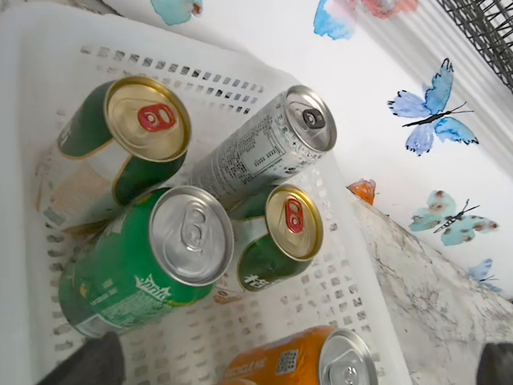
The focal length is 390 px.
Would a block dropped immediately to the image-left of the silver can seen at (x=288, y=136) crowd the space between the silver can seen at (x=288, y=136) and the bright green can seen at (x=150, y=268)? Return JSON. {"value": "yes"}
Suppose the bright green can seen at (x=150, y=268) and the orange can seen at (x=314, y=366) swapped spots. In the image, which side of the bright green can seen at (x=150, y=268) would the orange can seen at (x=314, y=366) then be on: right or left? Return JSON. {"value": "left"}
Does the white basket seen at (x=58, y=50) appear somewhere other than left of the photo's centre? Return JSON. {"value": "no"}
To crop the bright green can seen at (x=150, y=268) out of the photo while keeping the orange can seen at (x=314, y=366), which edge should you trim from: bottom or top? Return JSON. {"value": "top"}
